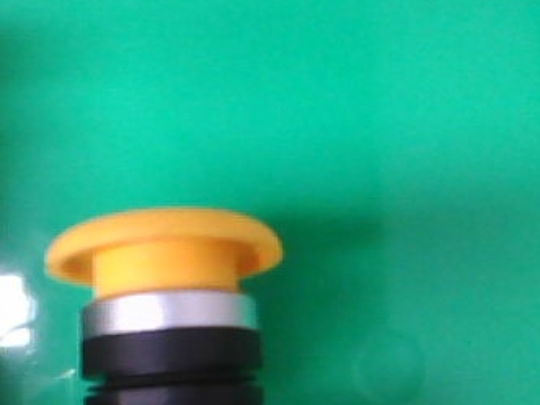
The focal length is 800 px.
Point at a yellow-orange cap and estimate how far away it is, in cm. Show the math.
Location: (136, 250)
Opposite edges: (47, 258), (280, 244)
Size in pixels = √((280 − 47)² + (258 − 244)²) = 233 px
Actual size ≈ 3.6 cm
Distance from the camera = focal length × actual size ÷ size in pixels = 800 × 3.6 ÷ 233 = 12.4 cm
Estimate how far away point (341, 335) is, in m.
0.18
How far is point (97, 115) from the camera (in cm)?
17.4
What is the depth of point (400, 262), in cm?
17.8
